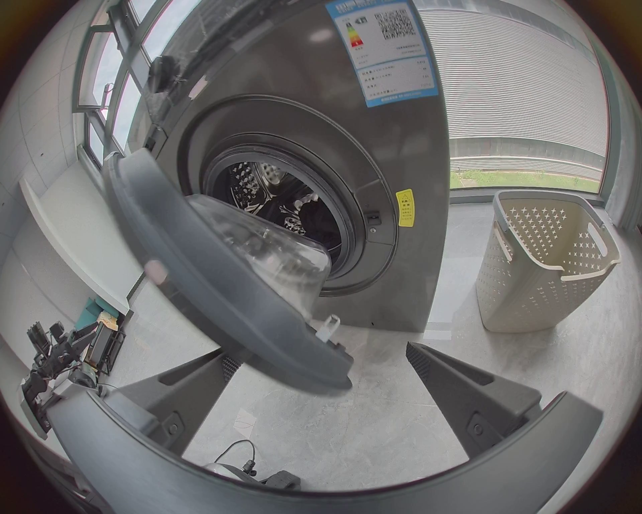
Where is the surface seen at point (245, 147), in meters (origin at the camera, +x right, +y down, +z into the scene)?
(-0.104, -0.149, 0.201)

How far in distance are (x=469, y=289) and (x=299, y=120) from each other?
706mm

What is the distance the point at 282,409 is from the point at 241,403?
0.197 metres

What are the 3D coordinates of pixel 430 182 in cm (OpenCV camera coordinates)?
(11.7, -8.1, 16.1)

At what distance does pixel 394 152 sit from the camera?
0.501 ft

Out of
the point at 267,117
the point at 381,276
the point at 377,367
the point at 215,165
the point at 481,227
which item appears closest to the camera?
the point at 267,117

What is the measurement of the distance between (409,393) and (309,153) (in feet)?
2.018

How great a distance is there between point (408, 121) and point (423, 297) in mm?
320

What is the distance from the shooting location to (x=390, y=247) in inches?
10.17

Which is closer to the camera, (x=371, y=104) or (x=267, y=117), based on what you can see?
(x=371, y=104)

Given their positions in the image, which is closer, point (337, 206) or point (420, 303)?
point (337, 206)

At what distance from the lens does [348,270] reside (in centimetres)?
34.8

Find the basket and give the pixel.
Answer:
[549,261]

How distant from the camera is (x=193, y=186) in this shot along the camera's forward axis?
29.5cm

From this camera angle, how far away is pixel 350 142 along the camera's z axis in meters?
0.161

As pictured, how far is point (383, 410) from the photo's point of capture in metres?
0.382

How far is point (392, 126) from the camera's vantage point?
0.439ft

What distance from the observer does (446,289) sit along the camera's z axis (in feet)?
1.793
